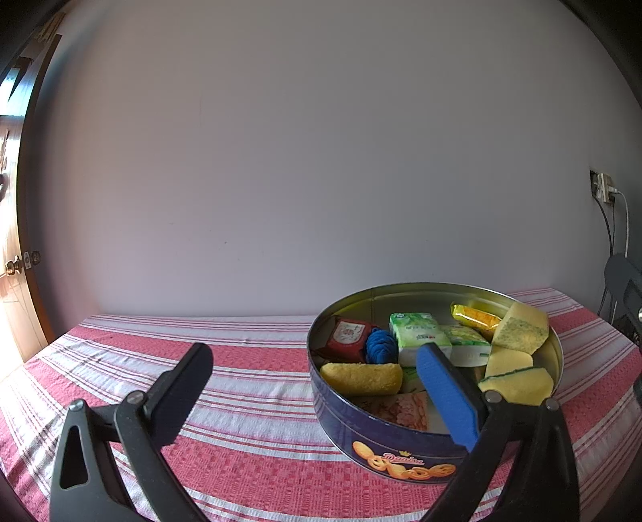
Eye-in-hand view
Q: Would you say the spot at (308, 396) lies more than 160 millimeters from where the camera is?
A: Yes.
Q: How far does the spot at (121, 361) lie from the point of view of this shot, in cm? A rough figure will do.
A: 28 centimeters.
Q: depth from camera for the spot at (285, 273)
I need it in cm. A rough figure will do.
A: 40 centimeters.
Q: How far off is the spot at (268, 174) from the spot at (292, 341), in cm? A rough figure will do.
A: 25 centimeters.
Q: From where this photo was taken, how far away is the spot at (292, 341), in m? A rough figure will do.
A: 0.34 meters.
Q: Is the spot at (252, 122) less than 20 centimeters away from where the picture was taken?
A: No.
